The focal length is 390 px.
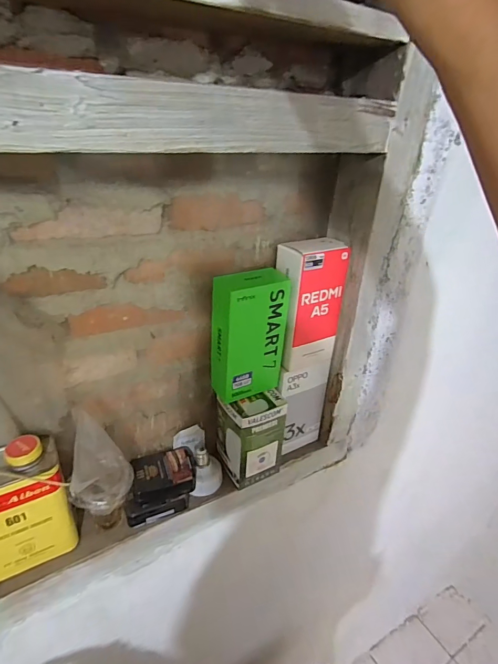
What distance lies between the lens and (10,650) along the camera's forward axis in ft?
1.70

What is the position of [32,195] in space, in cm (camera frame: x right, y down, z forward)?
(-22.8, -14.4, 40.7)

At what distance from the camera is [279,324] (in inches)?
21.82

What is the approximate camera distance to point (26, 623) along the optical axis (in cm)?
52.3

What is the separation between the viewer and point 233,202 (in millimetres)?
519

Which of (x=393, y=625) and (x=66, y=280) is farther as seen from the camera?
(x=393, y=625)

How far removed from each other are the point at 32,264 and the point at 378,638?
2.21m

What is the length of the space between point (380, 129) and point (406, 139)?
0.151 feet

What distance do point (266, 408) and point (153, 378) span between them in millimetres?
184

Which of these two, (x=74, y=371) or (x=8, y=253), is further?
(x=74, y=371)

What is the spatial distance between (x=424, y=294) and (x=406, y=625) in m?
1.97

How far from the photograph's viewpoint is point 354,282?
57.2cm

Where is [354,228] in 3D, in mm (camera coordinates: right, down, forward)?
(151, -148, 554)

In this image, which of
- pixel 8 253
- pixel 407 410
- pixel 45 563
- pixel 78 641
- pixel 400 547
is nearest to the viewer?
pixel 8 253

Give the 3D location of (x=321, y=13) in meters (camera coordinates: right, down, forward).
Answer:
(0.067, -0.295, 0.359)

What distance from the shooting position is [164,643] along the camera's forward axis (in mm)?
736

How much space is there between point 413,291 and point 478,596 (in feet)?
6.70

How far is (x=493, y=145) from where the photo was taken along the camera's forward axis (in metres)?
0.22

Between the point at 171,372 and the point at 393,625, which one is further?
the point at 393,625

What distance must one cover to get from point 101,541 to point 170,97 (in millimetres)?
565

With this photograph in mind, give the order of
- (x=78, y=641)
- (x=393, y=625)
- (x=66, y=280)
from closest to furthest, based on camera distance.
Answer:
(x=66, y=280)
(x=78, y=641)
(x=393, y=625)

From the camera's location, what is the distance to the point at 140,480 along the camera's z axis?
22.31 inches

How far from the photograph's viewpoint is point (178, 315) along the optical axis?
1.942ft
